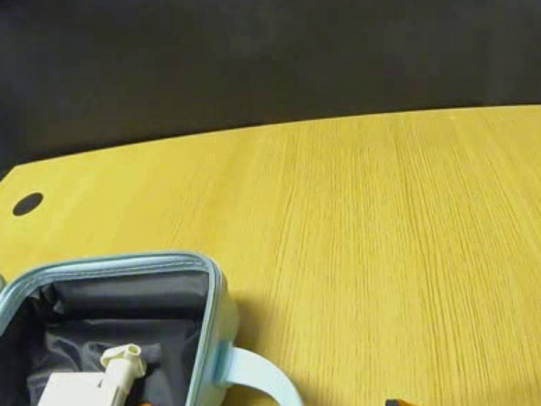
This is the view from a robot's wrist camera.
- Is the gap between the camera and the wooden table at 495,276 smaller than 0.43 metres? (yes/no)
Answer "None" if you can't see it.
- yes
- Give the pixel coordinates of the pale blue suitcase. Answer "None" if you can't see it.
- 14,374
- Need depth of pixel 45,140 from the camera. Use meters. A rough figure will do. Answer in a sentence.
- The depth of pixel 45,140 is 0.70 metres.
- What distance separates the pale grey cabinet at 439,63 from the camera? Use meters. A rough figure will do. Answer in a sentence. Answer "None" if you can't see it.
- None
